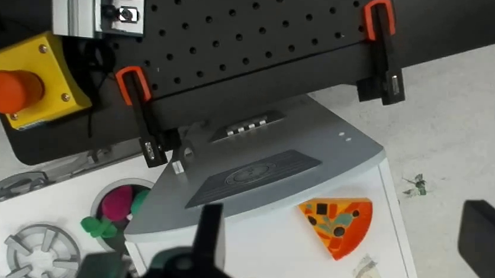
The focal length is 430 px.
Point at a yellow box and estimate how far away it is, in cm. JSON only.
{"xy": [60, 86], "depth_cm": 42.0}
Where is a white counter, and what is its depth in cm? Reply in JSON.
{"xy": [266, 251], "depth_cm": 41.9}
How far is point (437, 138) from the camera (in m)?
1.224
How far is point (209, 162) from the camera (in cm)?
56.2
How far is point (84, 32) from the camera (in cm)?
42.4
